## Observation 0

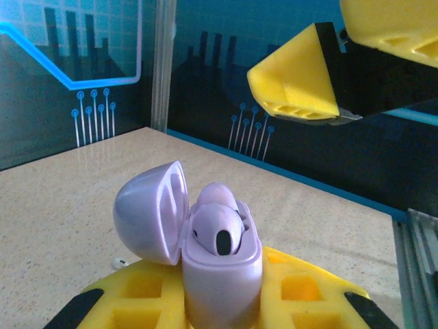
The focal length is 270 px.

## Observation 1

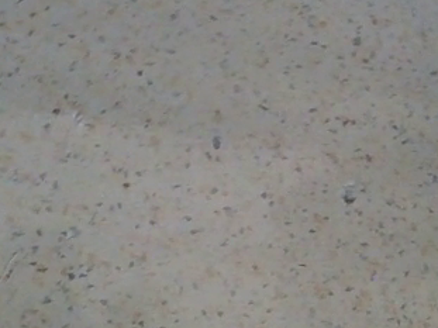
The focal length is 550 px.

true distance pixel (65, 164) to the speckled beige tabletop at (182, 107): 5.2 cm
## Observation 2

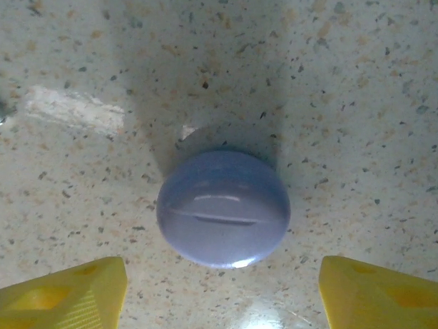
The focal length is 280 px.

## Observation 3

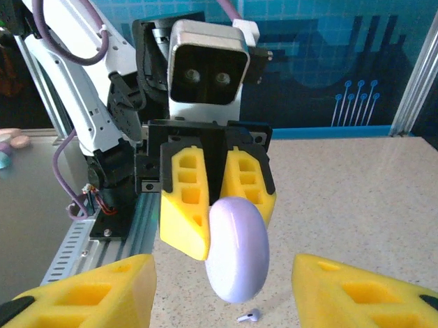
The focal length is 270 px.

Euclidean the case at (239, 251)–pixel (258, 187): 5.6 cm
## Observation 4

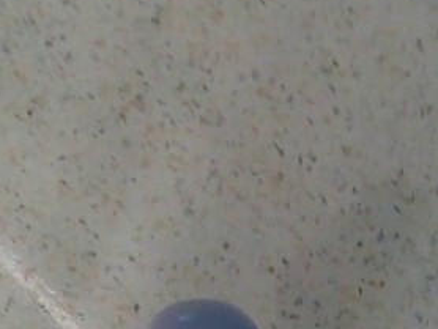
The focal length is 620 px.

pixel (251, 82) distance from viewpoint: 21.8 cm
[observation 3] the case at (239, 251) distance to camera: 11.0 cm
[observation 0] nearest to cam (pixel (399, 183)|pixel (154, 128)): pixel (399, 183)
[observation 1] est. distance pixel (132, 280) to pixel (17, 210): 5.0 cm
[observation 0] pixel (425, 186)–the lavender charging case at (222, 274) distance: 69.6 cm
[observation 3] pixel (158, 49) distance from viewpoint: 23.2 cm
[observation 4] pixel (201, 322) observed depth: 8.9 cm
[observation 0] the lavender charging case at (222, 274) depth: 5.7 cm
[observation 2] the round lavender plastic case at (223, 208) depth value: 9.4 cm
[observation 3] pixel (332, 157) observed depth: 70.1 cm
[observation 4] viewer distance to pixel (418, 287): 19.9 cm
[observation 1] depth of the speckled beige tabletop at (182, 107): 22.5 cm
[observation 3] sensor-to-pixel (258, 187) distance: 16.0 cm
